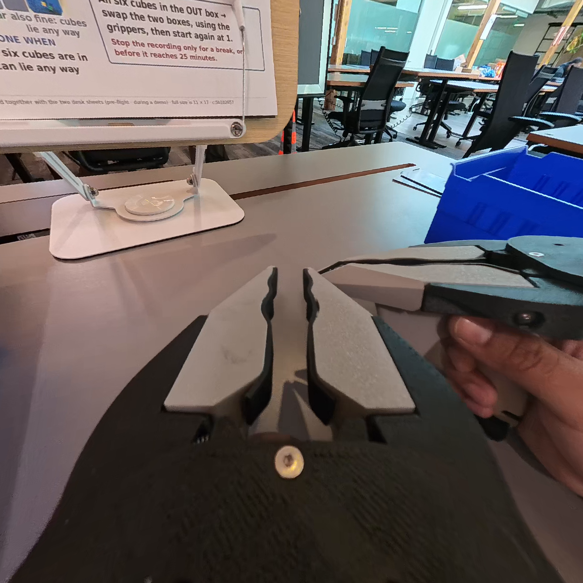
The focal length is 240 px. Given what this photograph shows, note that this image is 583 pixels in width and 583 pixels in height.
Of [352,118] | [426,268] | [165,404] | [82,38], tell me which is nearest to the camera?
[165,404]

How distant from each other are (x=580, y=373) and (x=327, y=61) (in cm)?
88.0

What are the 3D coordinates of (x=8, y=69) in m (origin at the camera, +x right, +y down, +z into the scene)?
(-0.190, -0.149, 0.164)

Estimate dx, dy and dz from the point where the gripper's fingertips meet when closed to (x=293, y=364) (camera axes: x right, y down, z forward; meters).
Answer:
(0.002, 0.073, 0.043)

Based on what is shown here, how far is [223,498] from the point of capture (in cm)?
4.5

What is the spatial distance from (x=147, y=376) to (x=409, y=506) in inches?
2.77

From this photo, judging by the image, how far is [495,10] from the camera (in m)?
4.993

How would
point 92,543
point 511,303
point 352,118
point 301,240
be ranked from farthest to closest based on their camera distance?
point 352,118
point 301,240
point 511,303
point 92,543

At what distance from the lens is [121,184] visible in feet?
1.309

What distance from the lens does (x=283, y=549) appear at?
39 mm

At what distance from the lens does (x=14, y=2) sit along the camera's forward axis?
0.507 feet

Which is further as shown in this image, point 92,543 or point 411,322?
point 411,322

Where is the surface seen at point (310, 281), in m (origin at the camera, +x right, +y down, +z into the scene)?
(0.009, -0.005, 0.118)

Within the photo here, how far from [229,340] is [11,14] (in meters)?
0.260

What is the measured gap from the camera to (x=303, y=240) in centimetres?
32.5

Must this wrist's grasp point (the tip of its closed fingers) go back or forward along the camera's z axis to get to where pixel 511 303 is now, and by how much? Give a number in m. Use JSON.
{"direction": "back", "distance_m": 0.057}

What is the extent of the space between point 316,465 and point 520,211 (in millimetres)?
307

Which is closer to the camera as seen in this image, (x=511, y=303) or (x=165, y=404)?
(x=165, y=404)

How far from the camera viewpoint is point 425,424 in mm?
60

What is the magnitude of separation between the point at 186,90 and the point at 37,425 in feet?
0.891

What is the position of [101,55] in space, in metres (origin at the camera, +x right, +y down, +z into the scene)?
(-0.140, -0.174, 0.181)

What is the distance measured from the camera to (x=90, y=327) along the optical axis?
0.675 ft

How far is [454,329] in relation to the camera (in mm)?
122

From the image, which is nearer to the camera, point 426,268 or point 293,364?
point 426,268

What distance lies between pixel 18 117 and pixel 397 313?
0.291 m

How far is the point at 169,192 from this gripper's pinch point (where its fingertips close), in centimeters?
32.6

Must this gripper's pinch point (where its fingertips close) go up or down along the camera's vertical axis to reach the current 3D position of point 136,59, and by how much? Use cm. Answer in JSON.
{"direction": "up", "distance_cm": 16.6}
